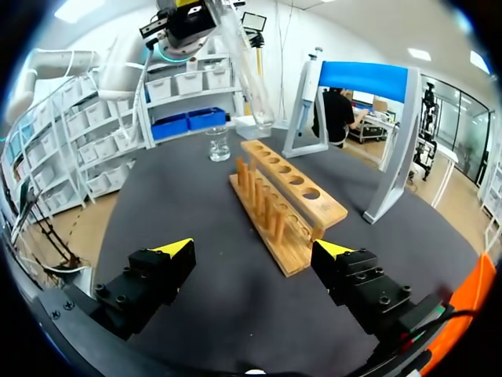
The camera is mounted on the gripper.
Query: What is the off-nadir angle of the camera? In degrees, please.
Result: 54
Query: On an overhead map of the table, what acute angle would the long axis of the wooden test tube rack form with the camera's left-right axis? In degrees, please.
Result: 68
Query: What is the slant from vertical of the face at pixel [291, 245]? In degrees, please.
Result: 89
